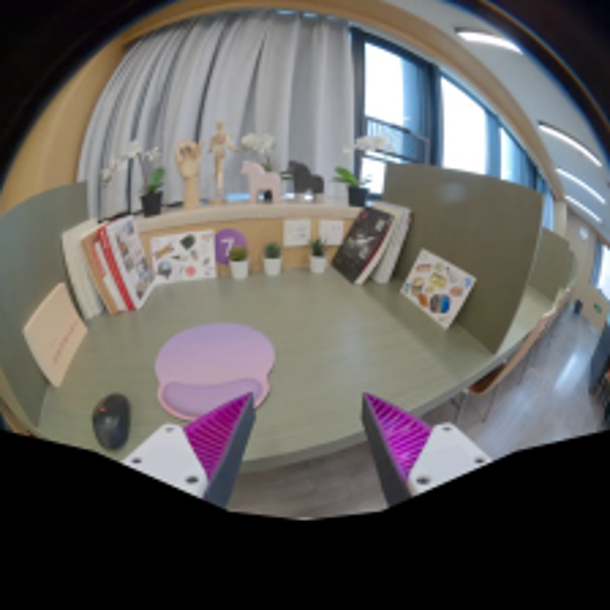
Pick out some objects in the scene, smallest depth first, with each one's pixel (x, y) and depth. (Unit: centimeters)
1. purple mouse pad: [202, 368], 38.0 cm
2. book: [134, 279], 52.4 cm
3. book: [437, 287], 56.9 cm
4. wooden mannequin figure: [189, 156], 58.0 cm
5. white orchid plant: [366, 142], 64.2 cm
6. book: [401, 224], 65.5 cm
7. book: [175, 257], 65.6 cm
8. wooden mannequin figure: [219, 142], 67.2 cm
9. purple round sign: [227, 238], 69.6 cm
10. small potted plant: [238, 260], 70.3 cm
11. white orchid plant: [262, 142], 70.3 cm
12. small potted plant: [270, 251], 71.7 cm
13. pink horse figurine: [260, 181], 71.7 cm
14. book: [363, 241], 72.6 cm
15. small potted plant: [317, 249], 75.2 cm

